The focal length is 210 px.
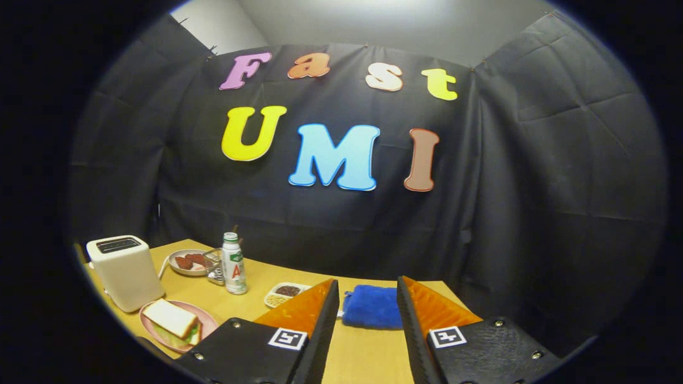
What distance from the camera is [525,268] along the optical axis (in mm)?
455

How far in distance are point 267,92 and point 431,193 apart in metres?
0.99

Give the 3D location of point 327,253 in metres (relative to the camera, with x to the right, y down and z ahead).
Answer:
(-0.061, 0.284, 0.801)

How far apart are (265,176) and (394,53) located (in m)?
1.03

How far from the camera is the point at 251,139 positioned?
0.89m

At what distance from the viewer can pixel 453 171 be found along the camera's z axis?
797 mm

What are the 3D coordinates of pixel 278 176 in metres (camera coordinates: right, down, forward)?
(-0.273, -0.074, 0.852)

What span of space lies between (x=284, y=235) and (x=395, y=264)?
477 millimetres

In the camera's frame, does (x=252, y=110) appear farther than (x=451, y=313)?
Yes

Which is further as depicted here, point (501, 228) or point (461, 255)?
point (461, 255)

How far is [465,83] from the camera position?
0.84 m

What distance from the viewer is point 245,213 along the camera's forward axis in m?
0.84

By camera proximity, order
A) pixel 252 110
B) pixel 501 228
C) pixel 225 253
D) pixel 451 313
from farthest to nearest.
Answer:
pixel 252 110
pixel 501 228
pixel 225 253
pixel 451 313

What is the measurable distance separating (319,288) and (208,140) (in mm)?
1120

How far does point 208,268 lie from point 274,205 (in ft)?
1.36

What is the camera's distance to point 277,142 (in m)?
0.87

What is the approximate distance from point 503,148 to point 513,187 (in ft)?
0.69

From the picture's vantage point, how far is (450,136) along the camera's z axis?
2.672 ft

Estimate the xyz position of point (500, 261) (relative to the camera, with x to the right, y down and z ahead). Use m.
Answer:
(0.602, 0.310, 0.575)

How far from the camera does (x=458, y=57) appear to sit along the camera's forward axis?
863mm

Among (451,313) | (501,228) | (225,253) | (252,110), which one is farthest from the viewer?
(252,110)

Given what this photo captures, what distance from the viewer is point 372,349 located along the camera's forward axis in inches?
11.82
